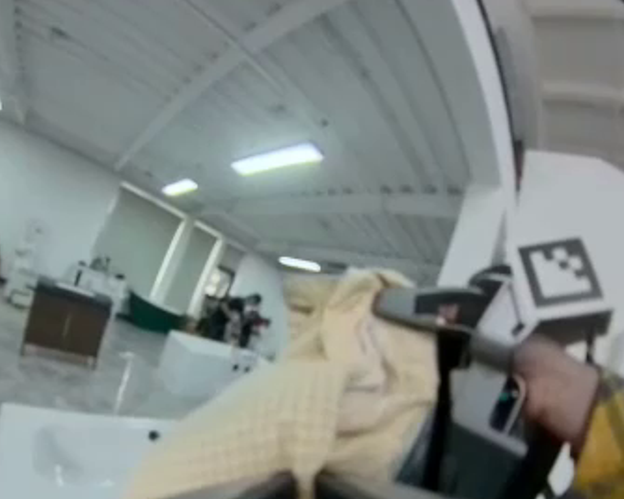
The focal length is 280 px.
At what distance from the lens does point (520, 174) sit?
109.59 inches

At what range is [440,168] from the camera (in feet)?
7.64

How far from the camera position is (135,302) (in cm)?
462.2

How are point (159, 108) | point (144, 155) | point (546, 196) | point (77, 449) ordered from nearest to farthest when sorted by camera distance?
1. point (77, 449)
2. point (546, 196)
3. point (159, 108)
4. point (144, 155)

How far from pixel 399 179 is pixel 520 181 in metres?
1.38

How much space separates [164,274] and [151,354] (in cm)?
169.8

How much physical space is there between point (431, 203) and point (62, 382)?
12.110 ft

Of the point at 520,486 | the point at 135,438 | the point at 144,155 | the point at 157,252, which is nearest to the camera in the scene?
the point at 520,486

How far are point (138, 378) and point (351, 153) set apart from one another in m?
3.19

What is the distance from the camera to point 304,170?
10.684ft

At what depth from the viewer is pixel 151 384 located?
2530 millimetres

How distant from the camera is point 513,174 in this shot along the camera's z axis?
2129 mm

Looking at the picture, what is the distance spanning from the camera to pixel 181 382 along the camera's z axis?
8.445ft

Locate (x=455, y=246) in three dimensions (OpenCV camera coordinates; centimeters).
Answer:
(94.3, -5.2, 179.3)

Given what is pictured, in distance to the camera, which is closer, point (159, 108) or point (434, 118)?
point (434, 118)

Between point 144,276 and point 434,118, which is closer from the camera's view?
point 434,118

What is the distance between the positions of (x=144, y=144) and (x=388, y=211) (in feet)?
10.29

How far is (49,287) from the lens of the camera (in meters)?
2.01

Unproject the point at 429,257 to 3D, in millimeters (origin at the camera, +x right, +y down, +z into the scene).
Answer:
(1724, 71, 4054)

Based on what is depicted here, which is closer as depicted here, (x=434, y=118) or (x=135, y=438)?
(x=135, y=438)

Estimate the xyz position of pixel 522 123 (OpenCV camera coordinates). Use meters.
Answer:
(2.308, -1.542, 2.809)

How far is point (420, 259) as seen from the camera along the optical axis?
4.25 metres

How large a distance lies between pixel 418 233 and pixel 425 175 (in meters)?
1.17
